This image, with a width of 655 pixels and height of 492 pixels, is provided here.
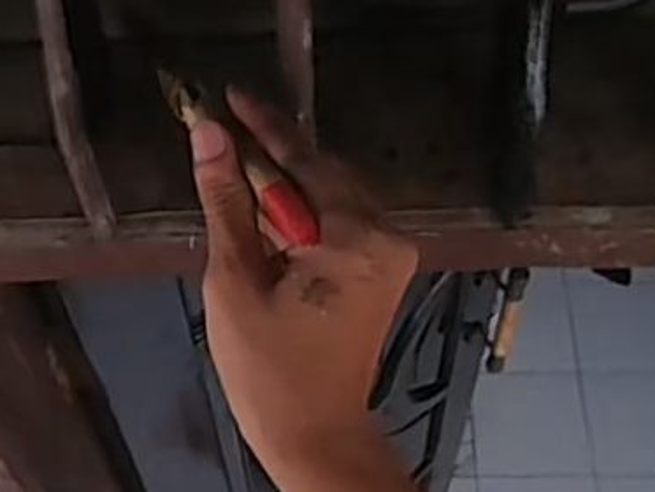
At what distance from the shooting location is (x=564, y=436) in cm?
276.9

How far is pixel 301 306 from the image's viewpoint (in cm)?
35.9

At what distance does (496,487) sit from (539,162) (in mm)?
2208

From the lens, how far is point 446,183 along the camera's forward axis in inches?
19.83

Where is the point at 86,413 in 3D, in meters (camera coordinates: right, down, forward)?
(-0.222, 0.155, 0.933)

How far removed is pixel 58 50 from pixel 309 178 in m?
0.131

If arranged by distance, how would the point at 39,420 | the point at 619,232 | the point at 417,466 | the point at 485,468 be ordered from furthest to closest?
the point at 485,468
the point at 417,466
the point at 39,420
the point at 619,232

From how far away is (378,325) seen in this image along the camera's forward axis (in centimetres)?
37.8

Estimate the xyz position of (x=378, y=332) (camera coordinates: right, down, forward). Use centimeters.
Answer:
(1.9, 3.3, 37.9)

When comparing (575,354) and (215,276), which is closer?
(215,276)

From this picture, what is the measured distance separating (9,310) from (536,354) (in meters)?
2.250

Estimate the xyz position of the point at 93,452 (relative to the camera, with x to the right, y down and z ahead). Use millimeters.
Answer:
(-218, 193, 942)

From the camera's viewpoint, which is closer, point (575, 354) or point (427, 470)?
point (427, 470)

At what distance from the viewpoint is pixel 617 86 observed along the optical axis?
1.767ft

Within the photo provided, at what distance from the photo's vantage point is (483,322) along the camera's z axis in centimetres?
176.9

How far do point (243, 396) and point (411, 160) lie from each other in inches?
7.52

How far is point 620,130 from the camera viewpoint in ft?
1.712

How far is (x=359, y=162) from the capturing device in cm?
51.5

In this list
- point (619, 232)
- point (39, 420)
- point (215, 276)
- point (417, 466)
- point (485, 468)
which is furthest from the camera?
point (485, 468)

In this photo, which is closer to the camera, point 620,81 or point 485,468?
point 620,81

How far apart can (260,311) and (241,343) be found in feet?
0.045

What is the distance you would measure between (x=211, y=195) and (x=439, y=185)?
15.9 centimetres

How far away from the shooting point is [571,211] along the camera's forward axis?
50.5 centimetres
